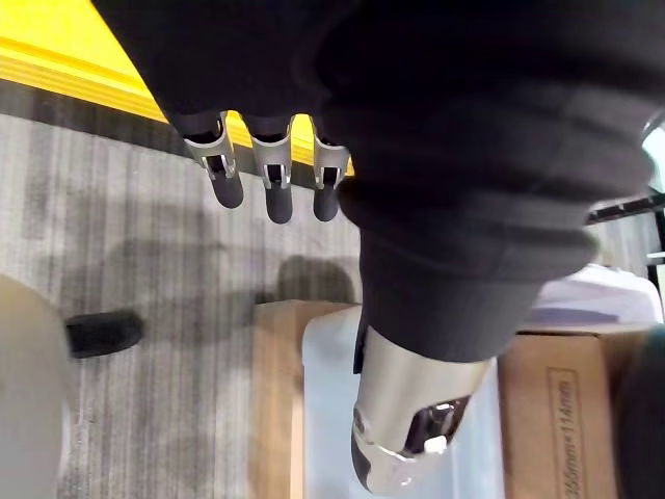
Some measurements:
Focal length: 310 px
Q: is the point at (623, 451) closer than 14 inches to the camera
True or false?
A: true
Q: Need to know the nearer one: the point at (18, 265) or the point at (485, 399).
A: the point at (485, 399)
Q: Relative to the camera, is the point at (384, 430) farther off than the point at (131, 222)? True or false?
A: false
Q: Along the viewing direction, how far away is the point at (175, 285) (inches)? A rough figure will do.
A: 22 inches
Q: The point at (534, 244) to the point at (18, 265), how far (inches)? A rough figure will do.
A: 25 inches
